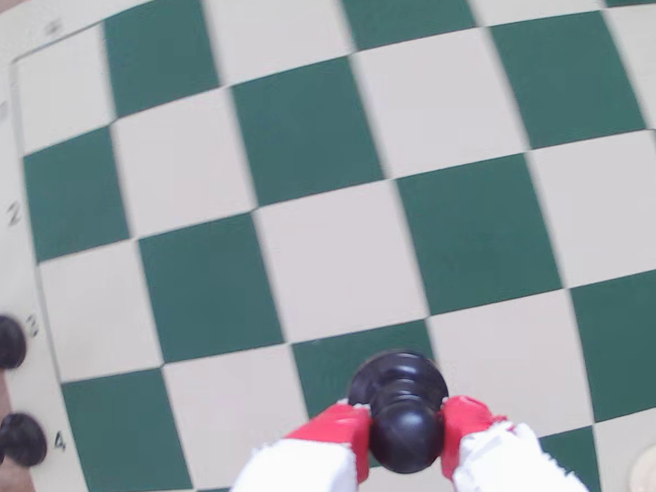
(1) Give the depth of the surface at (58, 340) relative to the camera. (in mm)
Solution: 192 mm
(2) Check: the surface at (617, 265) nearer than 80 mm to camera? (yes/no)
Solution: No
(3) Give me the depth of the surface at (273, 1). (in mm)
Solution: 187 mm
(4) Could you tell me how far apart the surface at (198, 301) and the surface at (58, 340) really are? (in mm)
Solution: 49 mm
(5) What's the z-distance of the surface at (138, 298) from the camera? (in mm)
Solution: 188 mm
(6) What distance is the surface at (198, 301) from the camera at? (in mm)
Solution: 185 mm
